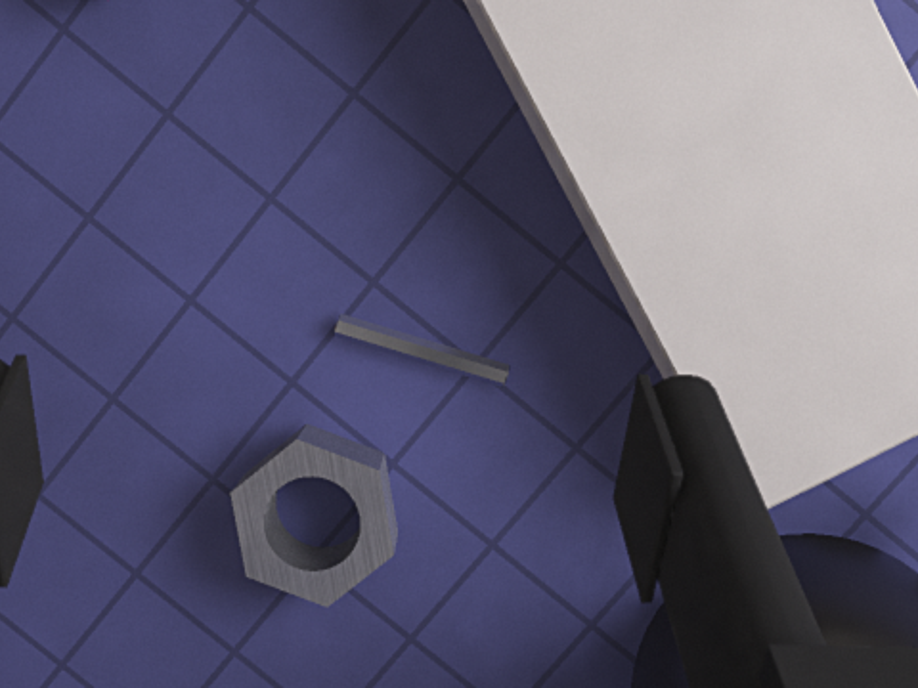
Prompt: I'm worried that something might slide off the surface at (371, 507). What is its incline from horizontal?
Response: 0 degrees

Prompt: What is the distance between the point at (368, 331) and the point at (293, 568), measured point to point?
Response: 6.4 centimeters

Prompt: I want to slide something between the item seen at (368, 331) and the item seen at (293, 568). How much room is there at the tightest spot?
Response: 2.5 centimeters

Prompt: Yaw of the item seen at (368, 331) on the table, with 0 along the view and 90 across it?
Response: 74 degrees

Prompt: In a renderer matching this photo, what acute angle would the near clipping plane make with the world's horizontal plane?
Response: 7 degrees

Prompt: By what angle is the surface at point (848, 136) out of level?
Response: 0 degrees

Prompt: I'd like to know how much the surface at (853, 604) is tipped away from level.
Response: 88 degrees

